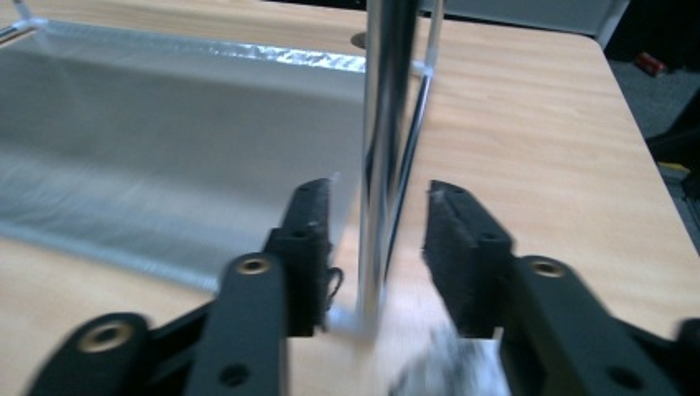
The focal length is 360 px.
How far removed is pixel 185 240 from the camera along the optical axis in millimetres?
215

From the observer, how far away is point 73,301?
18.8 cm

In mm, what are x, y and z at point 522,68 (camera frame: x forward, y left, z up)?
(363, -176, 132)

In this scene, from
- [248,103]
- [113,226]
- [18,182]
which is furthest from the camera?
[248,103]

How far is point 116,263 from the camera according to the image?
20.4 cm

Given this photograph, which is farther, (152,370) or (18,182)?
(18,182)

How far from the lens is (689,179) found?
1.067m

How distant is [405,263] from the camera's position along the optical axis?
204mm

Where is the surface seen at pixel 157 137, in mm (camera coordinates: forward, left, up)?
(285, 153, 48)

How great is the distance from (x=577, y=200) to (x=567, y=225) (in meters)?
0.026

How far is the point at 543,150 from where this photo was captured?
0.894ft

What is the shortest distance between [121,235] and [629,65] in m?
2.141

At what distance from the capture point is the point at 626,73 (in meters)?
1.611

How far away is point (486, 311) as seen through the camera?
0.257 feet

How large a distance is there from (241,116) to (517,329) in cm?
28.3

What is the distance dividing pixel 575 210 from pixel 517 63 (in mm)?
205

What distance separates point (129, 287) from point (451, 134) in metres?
0.243

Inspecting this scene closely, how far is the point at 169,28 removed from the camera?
43.5 cm

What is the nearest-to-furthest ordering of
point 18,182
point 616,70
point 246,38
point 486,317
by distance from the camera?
point 486,317 < point 18,182 < point 246,38 < point 616,70

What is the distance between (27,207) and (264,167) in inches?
6.11

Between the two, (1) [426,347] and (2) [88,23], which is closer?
(1) [426,347]

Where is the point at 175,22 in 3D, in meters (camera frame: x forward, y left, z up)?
(0.451, 0.220, 0.222)

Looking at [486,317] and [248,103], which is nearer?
[486,317]
